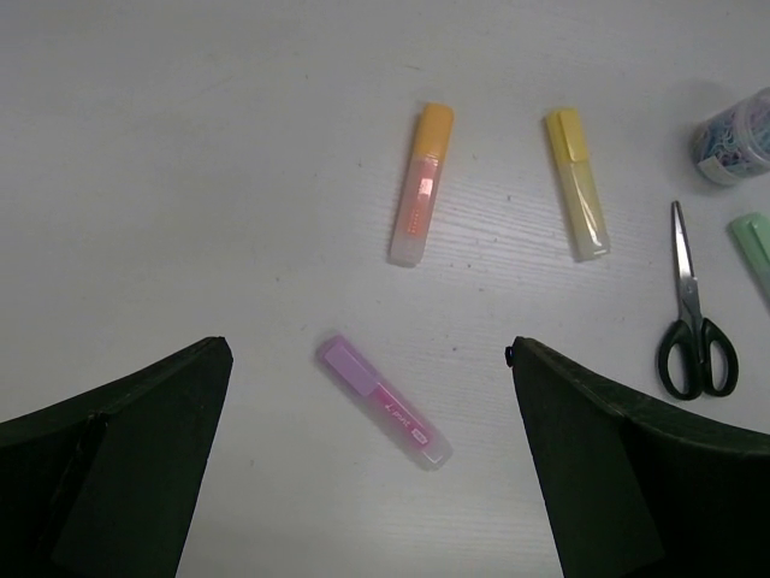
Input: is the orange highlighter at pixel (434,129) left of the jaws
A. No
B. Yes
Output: A
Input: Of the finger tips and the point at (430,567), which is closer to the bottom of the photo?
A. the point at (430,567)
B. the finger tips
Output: A
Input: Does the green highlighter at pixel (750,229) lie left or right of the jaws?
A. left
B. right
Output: B
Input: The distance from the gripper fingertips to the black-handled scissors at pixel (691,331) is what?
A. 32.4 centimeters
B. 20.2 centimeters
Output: A
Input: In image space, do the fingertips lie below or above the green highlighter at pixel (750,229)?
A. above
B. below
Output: B
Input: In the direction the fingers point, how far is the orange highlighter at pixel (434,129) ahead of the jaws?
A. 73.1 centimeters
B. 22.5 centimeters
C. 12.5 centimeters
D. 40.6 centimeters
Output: B
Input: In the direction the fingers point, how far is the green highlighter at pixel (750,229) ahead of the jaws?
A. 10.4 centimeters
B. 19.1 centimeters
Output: B
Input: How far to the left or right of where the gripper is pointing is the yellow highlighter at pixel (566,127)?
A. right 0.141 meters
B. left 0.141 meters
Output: A
